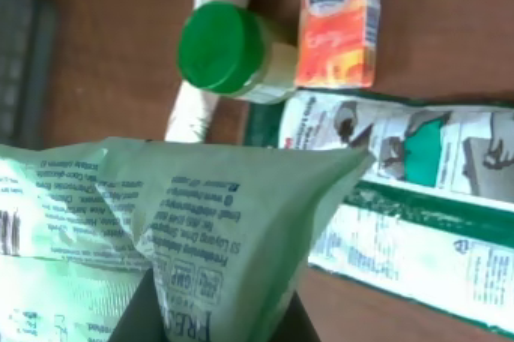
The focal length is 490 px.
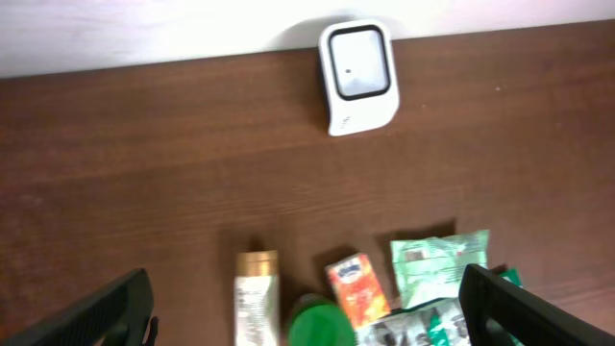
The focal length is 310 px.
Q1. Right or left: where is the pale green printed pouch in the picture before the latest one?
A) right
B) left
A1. B

